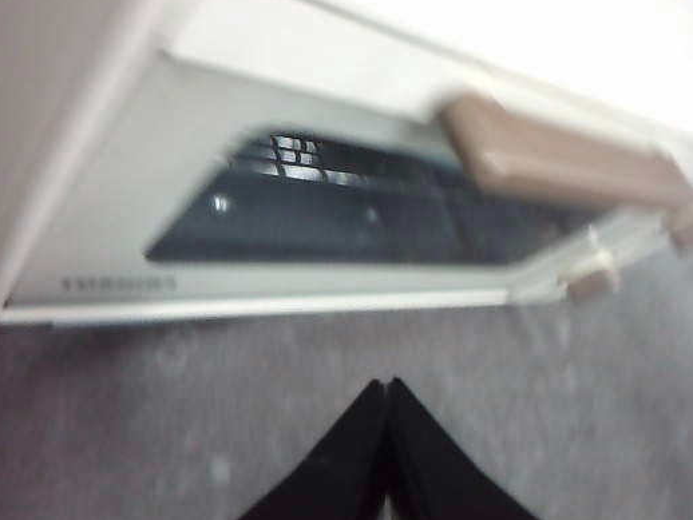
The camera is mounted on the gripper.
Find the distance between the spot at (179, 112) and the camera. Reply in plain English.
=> The spot at (179, 112) has a depth from the camera of 14.8 centimetres.
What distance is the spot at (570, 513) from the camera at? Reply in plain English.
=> The estimated depth of the spot at (570, 513) from the camera is 39.9 centimetres.
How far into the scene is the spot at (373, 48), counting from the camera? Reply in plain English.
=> The spot at (373, 48) lies at roughly 14.1 centimetres from the camera.
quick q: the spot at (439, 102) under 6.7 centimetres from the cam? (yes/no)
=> No.
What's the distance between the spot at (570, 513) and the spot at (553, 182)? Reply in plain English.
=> The actual distance between the spot at (570, 513) and the spot at (553, 182) is close to 30.8 centimetres.
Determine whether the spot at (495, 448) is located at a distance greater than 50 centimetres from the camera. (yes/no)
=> No.
